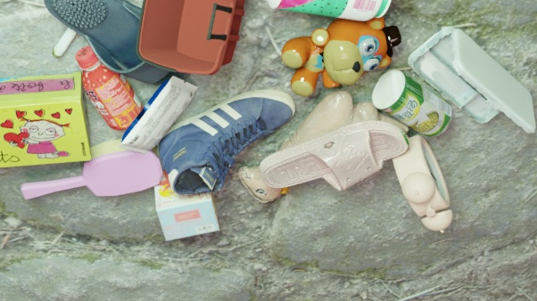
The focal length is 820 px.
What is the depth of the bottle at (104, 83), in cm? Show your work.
Opposite edges: (79, 49), (131, 122)
Real size across the line of sight ~ 13.3 cm
Apparent size = sqrt((131 - 79)**2 + (122 - 49)**2) = 90 px
Depth = focal length * real size / apparent size = 820 * 13.3 / 90 = 121.2 cm
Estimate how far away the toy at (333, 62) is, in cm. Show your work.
Opposite edges: (286, 65), (399, 29)
Real size across the line of sight ~ 17.5 cm
Apparent size = sqrt((399 - 286)**2 + (65 - 29)**2) = 119 px
Depth = focal length * real size / apparent size = 820 * 17.5 / 119 = 120.6 cm
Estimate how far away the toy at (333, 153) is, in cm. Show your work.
Opposite edges: (259, 200), (372, 105)
Real size across the line of sight ~ 24.6 cm
Apparent size = sqrt((372 - 259)**2 + (200 - 105)**2) = 148 px
Depth = focal length * real size / apparent size = 820 * 24.6 / 148 = 136.3 cm
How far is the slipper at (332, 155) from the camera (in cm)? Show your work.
Opposite edges: (266, 184), (403, 133)
Real size across the line of sight ~ 23.0 cm
Apparent size = sqrt((403 - 266)**2 + (184 - 133)**2) = 146 px
Depth = focal length * real size / apparent size = 820 * 23.0 / 146 = 129.2 cm
